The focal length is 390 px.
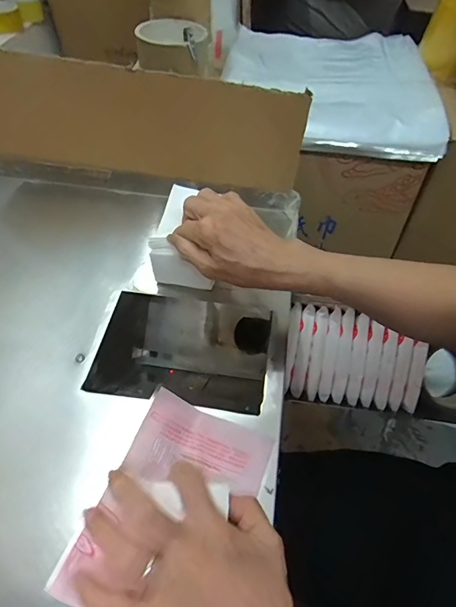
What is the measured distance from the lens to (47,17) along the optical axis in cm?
105.6

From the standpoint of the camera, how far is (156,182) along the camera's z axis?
55.0 centimetres

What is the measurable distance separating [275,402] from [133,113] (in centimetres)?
37.7

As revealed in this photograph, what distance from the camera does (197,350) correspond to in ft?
1.88

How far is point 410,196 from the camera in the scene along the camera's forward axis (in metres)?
0.62

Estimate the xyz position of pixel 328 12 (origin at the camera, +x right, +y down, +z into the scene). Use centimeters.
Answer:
(36.6, -106.1, 141.8)

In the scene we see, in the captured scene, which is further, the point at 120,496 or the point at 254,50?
the point at 254,50

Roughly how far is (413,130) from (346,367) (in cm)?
33.9

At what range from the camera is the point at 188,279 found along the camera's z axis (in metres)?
0.45

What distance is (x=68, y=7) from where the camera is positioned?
100.9cm

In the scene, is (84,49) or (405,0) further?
(405,0)

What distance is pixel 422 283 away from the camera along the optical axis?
0.37m

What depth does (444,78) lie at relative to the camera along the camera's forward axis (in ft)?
2.11

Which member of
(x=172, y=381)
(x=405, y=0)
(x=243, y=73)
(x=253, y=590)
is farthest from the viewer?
(x=405, y=0)

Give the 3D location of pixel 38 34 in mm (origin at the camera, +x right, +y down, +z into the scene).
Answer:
(-511, -729, 1069)

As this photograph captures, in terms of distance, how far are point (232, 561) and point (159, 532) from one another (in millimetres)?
52

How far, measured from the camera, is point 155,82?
1.448 feet

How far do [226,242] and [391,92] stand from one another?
0.43 metres

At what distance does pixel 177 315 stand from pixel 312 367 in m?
0.20

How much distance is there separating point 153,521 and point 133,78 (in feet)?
1.44

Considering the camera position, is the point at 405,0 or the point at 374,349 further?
the point at 405,0

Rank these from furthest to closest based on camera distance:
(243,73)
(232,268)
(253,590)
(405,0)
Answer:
(405,0), (243,73), (232,268), (253,590)

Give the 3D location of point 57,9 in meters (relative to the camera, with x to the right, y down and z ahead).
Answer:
(-0.443, -0.766, 1.027)
